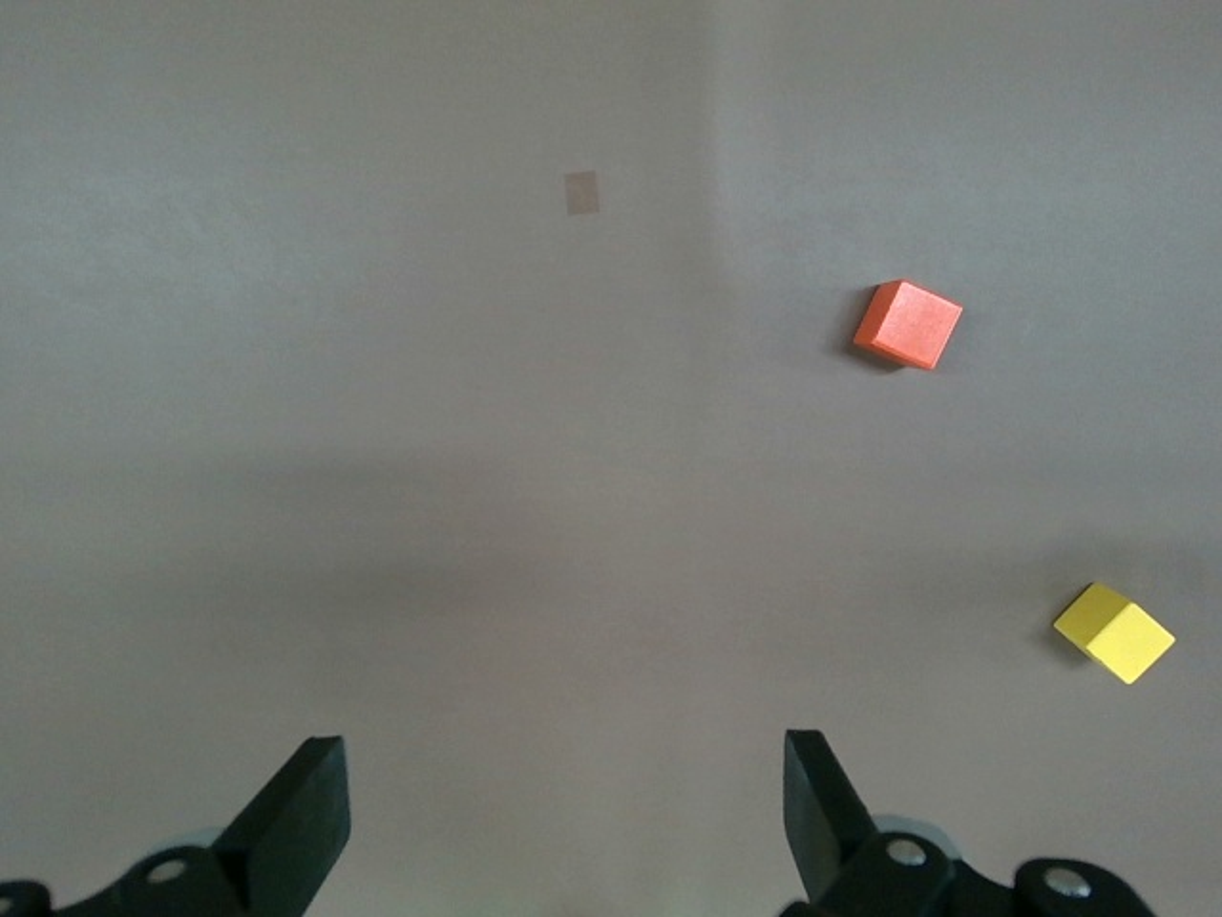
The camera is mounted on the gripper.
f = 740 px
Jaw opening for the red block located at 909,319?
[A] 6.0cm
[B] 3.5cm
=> [A]
